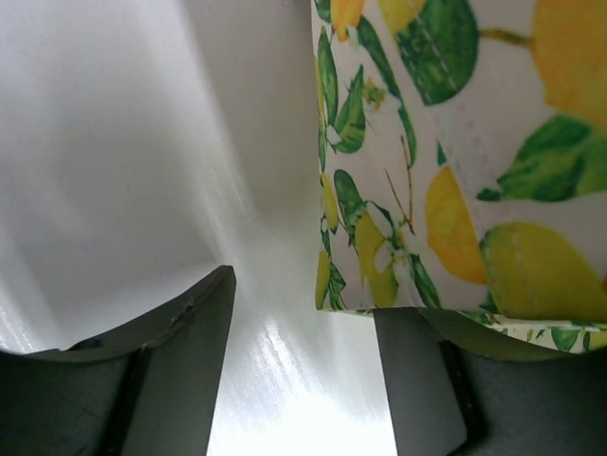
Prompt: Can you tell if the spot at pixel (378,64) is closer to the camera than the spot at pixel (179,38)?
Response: Yes

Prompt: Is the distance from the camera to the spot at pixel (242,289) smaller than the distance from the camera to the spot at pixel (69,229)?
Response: No

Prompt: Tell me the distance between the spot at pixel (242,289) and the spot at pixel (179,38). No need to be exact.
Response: 0.11 metres

